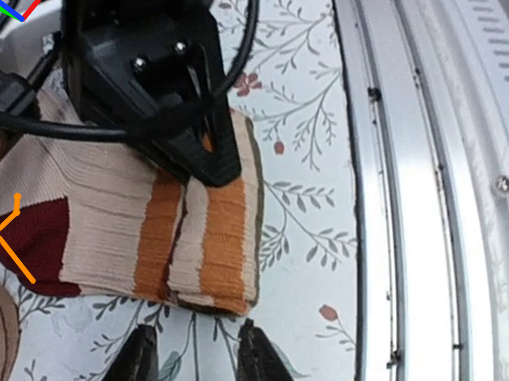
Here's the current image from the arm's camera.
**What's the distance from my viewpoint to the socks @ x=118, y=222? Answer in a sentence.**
Relative to the camera, the socks @ x=118, y=222 sits at a depth of 19.6 centimetres.

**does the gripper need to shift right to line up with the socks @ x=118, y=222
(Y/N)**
N

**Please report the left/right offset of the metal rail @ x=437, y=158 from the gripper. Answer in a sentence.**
The lateral move that lines the hand up with the metal rail @ x=437, y=158 is 12.2 centimetres to the right.

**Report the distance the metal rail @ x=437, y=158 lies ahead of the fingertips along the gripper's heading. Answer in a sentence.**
The along-axis distance from the fingertips to the metal rail @ x=437, y=158 works out to 9.7 centimetres.

